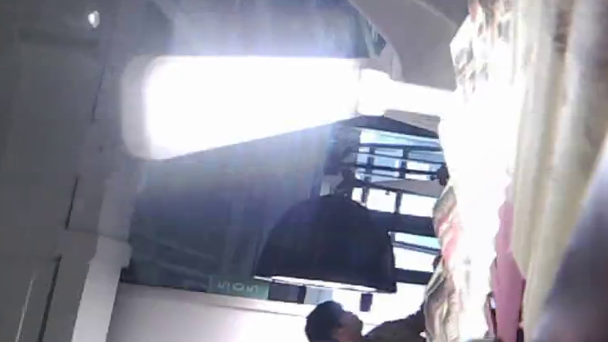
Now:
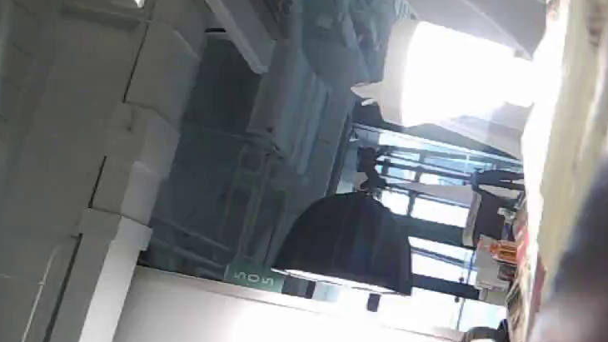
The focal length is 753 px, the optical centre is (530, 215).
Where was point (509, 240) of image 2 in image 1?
hidden
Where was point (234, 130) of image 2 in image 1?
hidden
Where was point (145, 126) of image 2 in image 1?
[115, 143]
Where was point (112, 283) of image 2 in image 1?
[96, 302]
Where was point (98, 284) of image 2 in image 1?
[81, 304]
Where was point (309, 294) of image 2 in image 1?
[300, 299]
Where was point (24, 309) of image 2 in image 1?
[10, 335]
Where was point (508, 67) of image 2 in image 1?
[350, 79]
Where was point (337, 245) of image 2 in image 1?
[317, 247]
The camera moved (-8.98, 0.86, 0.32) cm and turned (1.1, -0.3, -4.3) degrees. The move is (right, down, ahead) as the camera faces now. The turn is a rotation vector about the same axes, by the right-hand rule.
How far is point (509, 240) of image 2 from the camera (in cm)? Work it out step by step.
Match in image 1: hidden, so can't triangulate
Depth ≈ 352.6 cm
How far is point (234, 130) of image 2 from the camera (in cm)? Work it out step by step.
Match in image 1: hidden, so can't triangulate
Depth ≈ 486.9 cm
